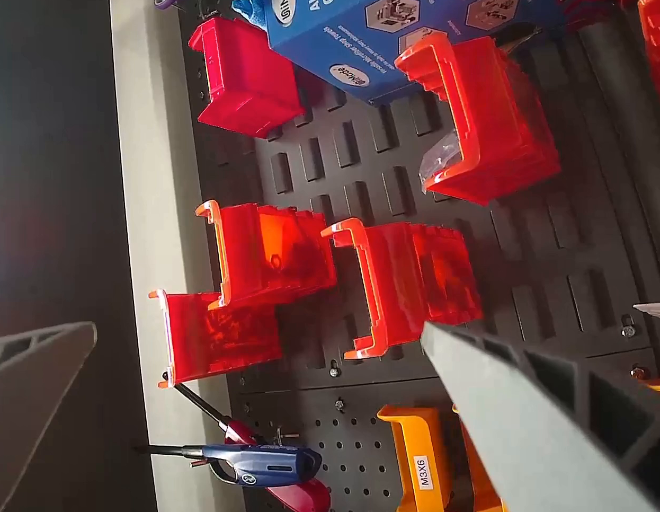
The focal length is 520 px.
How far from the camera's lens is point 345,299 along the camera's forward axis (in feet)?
1.97

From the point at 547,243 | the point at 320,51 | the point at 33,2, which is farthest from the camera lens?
the point at 33,2

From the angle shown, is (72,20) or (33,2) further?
(72,20)

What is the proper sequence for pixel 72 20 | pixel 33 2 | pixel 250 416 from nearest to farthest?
pixel 250 416 → pixel 33 2 → pixel 72 20

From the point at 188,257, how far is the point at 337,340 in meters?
0.41

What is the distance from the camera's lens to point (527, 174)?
432 millimetres

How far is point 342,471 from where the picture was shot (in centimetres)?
60.2

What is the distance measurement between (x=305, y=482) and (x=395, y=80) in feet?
1.29

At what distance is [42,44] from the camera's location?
761 millimetres

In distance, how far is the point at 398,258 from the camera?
1.315 feet

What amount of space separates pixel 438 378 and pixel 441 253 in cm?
15.0

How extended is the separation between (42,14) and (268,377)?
0.71 m

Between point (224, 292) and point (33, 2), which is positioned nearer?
point (224, 292)

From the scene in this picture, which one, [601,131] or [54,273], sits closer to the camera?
[601,131]

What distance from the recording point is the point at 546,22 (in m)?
0.42

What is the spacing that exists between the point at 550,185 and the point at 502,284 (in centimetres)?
10.0

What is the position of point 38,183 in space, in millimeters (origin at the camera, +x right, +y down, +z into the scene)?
(-441, -104, 721)

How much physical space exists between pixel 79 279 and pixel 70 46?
1.373 feet

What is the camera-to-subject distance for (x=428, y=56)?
378mm

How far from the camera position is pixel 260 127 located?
2.090 feet

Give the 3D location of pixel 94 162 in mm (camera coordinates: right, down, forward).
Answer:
(-392, -151, 812)

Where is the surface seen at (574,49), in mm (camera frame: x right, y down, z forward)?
(224, -181, 452)

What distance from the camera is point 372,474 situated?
1.903 ft
